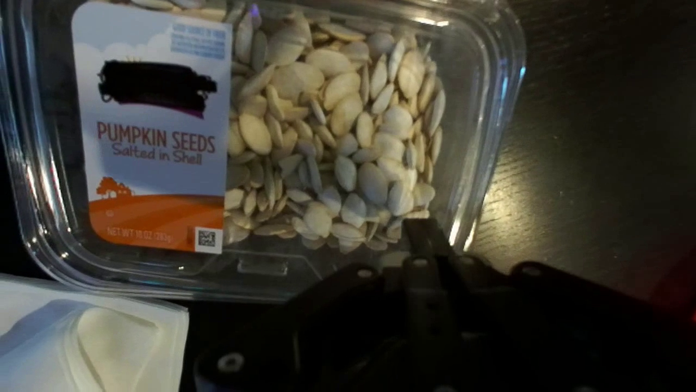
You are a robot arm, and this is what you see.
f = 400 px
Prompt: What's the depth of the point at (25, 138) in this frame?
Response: Approx. 20.1 cm

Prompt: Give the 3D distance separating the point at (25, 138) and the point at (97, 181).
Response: Approx. 8.0 cm

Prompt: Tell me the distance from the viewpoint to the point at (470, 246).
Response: Approx. 25.7 cm

